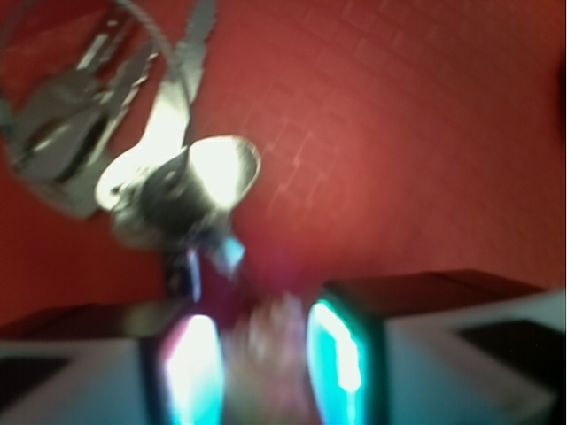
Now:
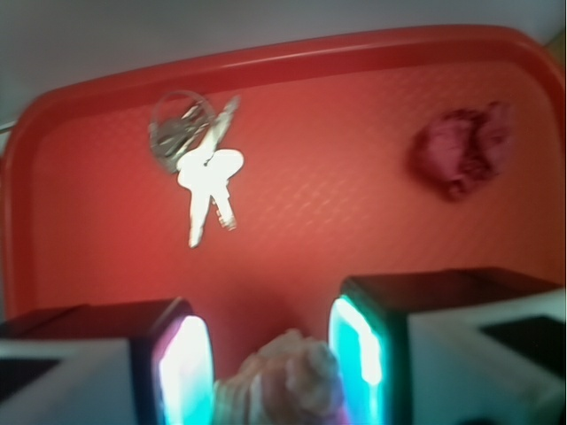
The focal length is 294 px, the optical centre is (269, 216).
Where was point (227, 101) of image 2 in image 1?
[187, 9]
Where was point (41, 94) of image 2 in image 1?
out of view
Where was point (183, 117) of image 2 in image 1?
[79, 68]
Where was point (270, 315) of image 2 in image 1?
out of view
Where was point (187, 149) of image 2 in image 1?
[112, 148]
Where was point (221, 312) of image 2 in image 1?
out of view
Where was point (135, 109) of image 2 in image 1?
out of view
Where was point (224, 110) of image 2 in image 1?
[187, 34]
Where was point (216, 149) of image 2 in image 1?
[189, 139]
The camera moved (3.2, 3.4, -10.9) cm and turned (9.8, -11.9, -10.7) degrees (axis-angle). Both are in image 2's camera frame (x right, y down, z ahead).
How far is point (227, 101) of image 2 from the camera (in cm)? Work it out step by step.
Same point in image 1: (187, 9)
Lens distortion: too large to triangulate
Depth by eye ≈ 19.1 cm
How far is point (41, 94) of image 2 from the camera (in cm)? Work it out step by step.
Same point in image 1: out of view, so can't triangulate
Depth by eye ≈ 19.9 cm
